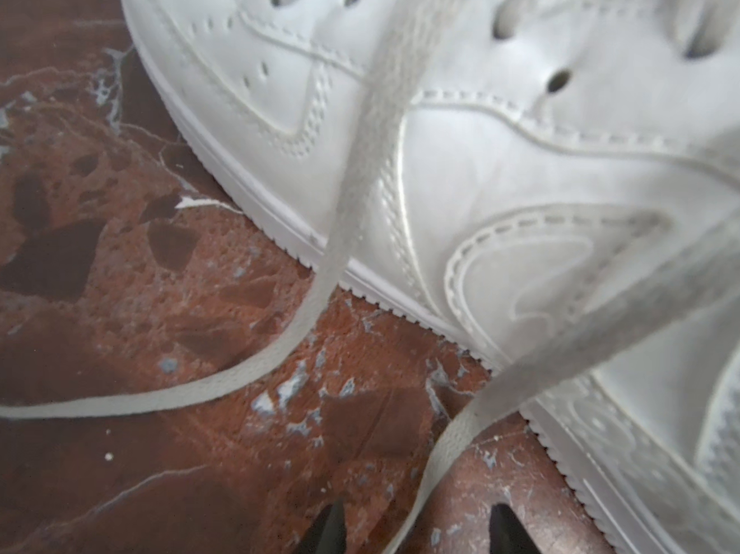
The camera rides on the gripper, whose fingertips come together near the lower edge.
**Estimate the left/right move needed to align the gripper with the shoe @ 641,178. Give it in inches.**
Right by 1.1 inches.

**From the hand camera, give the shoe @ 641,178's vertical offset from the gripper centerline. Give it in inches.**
Up by 3.2 inches.

